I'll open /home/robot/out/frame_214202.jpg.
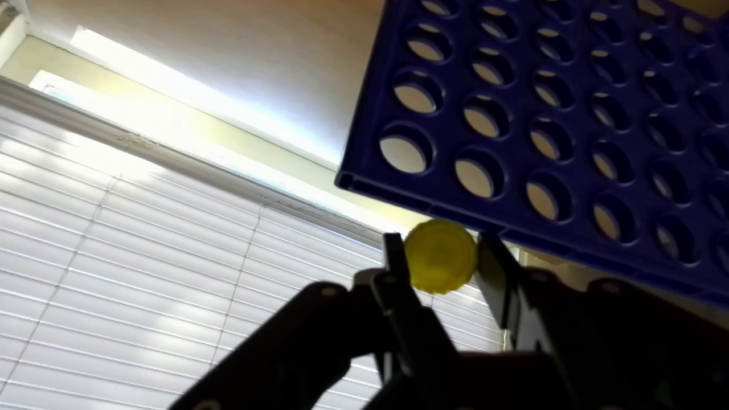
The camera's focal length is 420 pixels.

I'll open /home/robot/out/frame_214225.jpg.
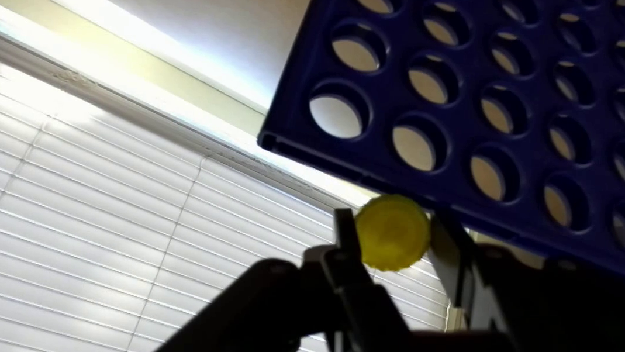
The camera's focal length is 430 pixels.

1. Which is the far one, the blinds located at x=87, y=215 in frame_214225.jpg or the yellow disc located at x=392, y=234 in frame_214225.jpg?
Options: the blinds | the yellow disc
the blinds
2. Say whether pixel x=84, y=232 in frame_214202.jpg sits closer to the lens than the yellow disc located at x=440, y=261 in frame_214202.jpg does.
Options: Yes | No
No
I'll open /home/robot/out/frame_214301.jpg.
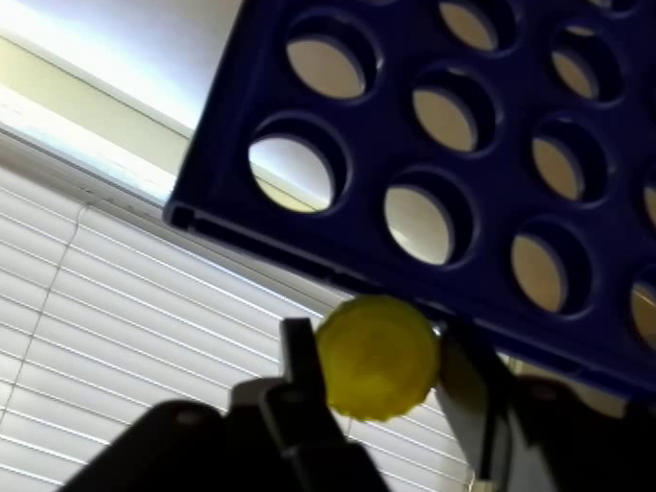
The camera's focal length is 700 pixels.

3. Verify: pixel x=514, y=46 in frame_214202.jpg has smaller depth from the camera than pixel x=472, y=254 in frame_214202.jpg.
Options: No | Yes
No
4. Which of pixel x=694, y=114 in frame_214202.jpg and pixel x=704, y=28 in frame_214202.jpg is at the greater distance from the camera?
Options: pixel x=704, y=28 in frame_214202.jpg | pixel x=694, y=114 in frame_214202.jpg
pixel x=704, y=28 in frame_214202.jpg
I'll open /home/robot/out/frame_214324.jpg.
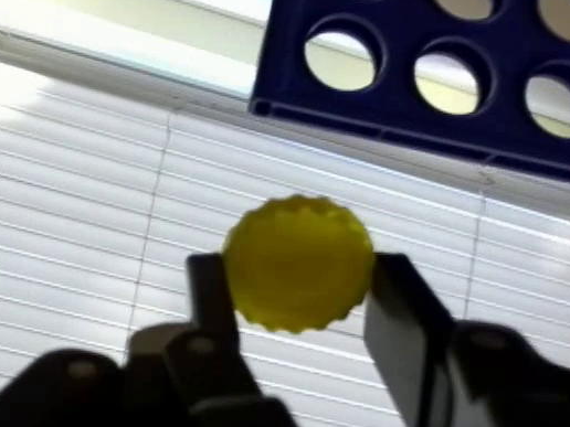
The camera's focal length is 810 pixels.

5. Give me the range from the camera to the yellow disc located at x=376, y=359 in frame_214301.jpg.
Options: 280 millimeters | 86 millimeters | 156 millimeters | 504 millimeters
156 millimeters
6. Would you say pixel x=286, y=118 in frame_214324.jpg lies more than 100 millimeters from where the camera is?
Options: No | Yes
Yes
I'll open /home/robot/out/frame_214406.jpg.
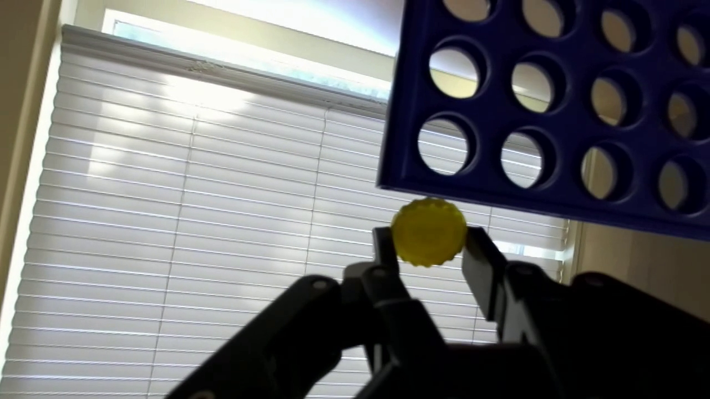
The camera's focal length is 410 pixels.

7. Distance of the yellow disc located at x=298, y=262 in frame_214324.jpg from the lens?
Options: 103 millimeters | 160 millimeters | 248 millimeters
160 millimeters
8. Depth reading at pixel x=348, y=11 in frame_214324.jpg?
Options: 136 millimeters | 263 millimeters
263 millimeters
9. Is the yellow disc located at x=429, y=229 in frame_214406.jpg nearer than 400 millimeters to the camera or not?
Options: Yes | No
Yes
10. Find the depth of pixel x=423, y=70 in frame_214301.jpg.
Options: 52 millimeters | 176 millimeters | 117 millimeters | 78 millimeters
176 millimeters
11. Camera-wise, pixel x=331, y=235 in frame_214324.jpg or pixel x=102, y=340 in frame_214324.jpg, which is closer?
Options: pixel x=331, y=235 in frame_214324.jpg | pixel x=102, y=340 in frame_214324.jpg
pixel x=331, y=235 in frame_214324.jpg
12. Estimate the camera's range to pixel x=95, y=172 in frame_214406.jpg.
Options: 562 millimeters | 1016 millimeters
562 millimeters
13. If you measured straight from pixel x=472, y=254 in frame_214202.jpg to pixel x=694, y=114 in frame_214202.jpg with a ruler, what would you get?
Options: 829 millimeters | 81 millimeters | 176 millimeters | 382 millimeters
176 millimeters
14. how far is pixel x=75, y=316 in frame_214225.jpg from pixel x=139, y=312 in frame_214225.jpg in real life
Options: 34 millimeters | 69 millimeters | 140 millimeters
69 millimeters
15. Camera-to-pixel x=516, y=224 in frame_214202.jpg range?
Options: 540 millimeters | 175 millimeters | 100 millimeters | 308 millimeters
175 millimeters
